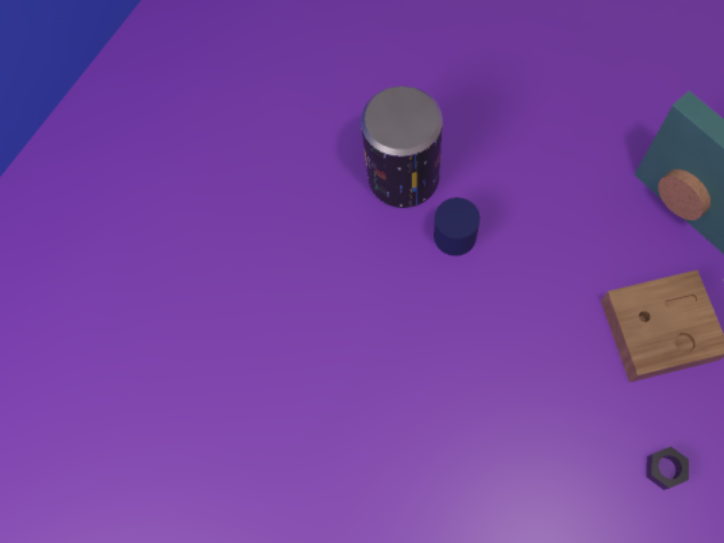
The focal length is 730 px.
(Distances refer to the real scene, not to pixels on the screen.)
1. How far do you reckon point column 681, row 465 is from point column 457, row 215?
12 in
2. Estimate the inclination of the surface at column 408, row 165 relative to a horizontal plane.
90°
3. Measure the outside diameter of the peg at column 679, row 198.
2 in
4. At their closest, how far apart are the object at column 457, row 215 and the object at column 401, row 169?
1 in
